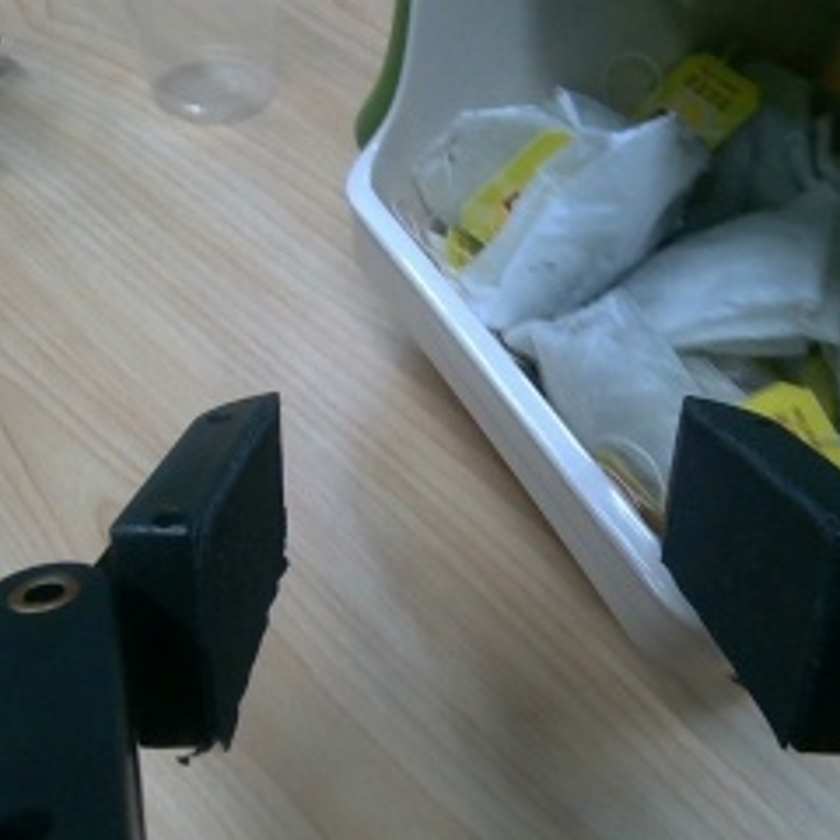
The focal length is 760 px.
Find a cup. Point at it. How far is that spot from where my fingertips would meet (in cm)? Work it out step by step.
Where the fingertips would meet: pixel (461, 463), depth ≈ 11.2 cm
Cup: pixel (208, 40), depth ≈ 26.4 cm
Forward = object depth - fingertip depth = 26.4 - 11.2 = 15.2 cm
Right of the fingertips ≈ -7.6 cm
Down from the fingertips ≈ -13.9 cm
Straight-line distance = sqrt(forward^2 + right^2 + down^2) = sqrt(15.2^2 + (-7.6)^2 + (-13.9)^2) = 22.0 cm
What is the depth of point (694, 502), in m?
0.094
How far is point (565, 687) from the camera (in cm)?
16.8
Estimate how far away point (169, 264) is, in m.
0.243
